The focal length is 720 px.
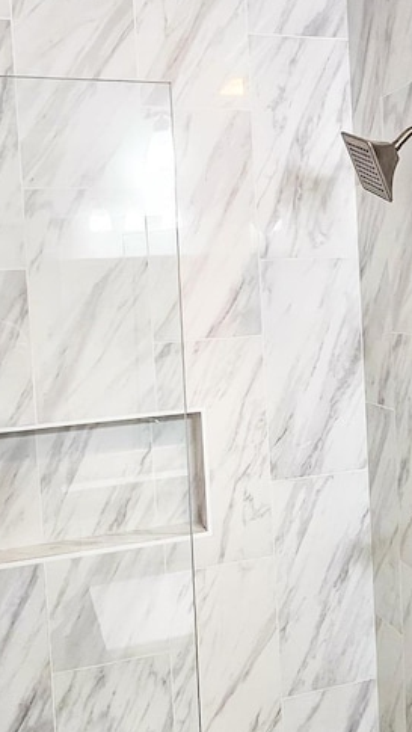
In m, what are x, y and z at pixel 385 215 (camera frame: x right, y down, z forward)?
(0.41, -0.35, 1.59)

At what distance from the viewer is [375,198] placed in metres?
1.64

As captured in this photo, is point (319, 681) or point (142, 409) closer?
point (142, 409)

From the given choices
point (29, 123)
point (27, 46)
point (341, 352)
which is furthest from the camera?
point (341, 352)

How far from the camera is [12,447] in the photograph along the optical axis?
3.67 feet

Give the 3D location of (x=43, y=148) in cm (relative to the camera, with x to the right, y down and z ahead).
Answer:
(-25, -34, 108)

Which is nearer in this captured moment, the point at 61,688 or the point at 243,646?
the point at 61,688

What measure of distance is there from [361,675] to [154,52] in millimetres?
1573

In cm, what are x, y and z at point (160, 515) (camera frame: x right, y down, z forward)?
(-7, 24, 122)

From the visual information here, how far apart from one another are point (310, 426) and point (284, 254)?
0.42 metres

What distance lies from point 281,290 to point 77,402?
0.71 m

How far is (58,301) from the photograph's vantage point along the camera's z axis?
1.12 m

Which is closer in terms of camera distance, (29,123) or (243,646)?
(29,123)

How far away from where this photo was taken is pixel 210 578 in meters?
1.69

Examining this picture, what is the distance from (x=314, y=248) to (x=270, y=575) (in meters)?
0.79

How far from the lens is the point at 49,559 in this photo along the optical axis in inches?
45.1

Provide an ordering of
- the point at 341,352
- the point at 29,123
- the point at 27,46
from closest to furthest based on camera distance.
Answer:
1. the point at 29,123
2. the point at 27,46
3. the point at 341,352

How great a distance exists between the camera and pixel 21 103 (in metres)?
1.07

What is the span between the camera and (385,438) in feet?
5.54

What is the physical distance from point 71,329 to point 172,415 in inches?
9.0

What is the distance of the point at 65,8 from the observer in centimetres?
149

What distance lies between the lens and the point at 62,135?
3.57ft

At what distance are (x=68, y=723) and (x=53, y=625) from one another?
6.4 inches
